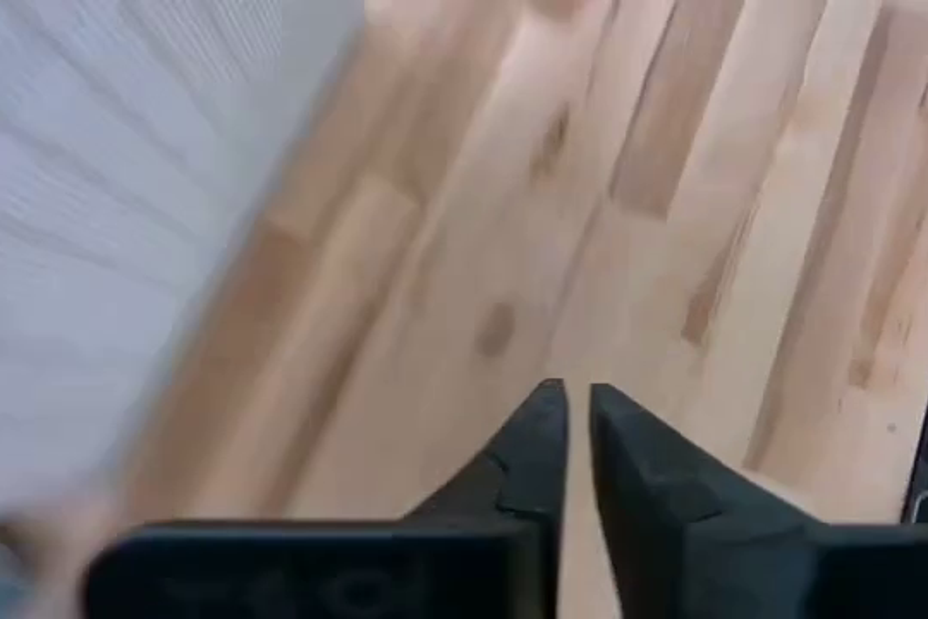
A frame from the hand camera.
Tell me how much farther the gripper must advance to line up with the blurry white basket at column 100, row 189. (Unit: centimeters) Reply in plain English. The fingertips would draw level with the blurry white basket at column 100, row 189 after a forward move of 10.1 centimeters.
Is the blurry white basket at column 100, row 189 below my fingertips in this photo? No.
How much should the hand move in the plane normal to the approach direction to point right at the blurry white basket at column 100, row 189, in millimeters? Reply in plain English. To line the gripper up with the blurry white basket at column 100, row 189 in its own frame, it should move 164 millimeters left and 30 millimeters up.
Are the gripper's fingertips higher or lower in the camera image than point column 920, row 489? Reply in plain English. The gripper's fingertips are higher in the camera image.
